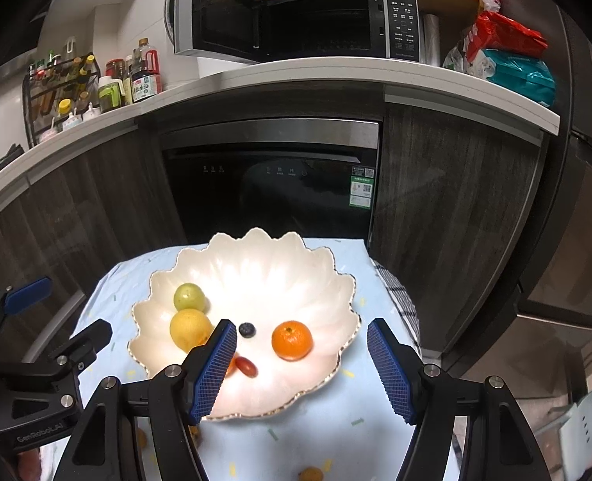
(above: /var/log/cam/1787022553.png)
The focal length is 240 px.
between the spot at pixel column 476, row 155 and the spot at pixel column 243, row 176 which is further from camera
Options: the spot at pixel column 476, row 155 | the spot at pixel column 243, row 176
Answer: the spot at pixel column 243, row 176
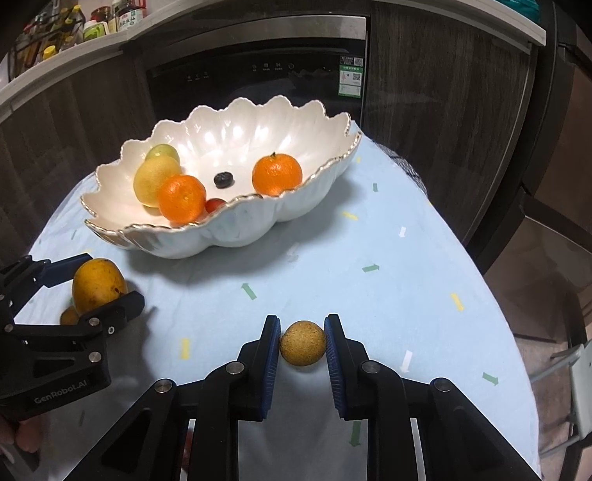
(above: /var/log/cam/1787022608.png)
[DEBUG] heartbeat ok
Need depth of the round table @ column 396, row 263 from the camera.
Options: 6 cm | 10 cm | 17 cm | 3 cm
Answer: 17 cm
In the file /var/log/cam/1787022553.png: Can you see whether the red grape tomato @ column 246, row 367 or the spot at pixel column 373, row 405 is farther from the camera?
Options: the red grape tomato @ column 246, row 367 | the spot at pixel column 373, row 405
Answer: the red grape tomato @ column 246, row 367
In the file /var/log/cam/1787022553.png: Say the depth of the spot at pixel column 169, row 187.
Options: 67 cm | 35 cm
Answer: 67 cm
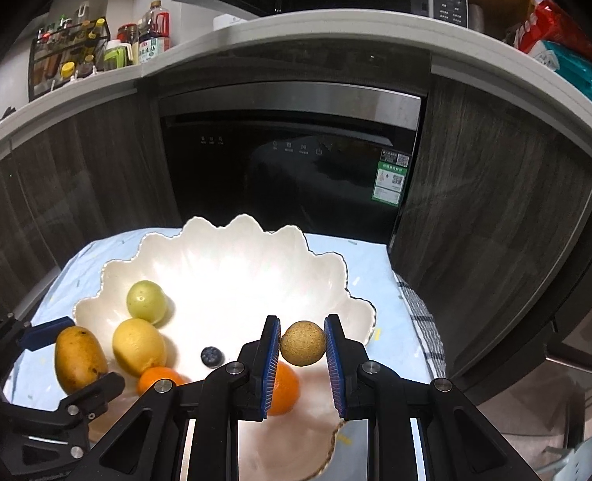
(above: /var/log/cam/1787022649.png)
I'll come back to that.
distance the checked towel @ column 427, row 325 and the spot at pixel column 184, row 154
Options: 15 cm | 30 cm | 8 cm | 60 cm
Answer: 60 cm
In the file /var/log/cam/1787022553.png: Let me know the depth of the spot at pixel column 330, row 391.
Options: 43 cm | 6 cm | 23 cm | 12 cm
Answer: 23 cm
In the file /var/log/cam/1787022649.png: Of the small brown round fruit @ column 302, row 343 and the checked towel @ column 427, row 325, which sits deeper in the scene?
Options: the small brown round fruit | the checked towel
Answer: the checked towel
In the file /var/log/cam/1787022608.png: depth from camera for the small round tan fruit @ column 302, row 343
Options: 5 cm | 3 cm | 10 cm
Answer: 10 cm
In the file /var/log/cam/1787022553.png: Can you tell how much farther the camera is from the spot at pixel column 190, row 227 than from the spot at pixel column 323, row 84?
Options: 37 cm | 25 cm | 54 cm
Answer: 37 cm
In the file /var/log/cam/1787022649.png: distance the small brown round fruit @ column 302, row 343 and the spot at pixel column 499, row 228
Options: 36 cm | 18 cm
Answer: 36 cm
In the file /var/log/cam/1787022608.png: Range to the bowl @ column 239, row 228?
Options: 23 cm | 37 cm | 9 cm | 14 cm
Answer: 14 cm
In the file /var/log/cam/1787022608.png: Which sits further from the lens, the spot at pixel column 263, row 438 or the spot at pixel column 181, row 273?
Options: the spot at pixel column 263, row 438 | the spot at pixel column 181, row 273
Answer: the spot at pixel column 181, row 273
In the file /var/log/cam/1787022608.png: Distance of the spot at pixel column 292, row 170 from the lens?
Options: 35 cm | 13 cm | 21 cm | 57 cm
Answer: 21 cm
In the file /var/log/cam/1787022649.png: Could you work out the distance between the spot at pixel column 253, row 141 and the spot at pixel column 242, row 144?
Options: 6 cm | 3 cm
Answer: 3 cm
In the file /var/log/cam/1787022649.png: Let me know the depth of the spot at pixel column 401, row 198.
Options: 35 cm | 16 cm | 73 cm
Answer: 35 cm
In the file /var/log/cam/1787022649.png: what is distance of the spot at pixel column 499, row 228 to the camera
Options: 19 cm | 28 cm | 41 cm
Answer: 28 cm
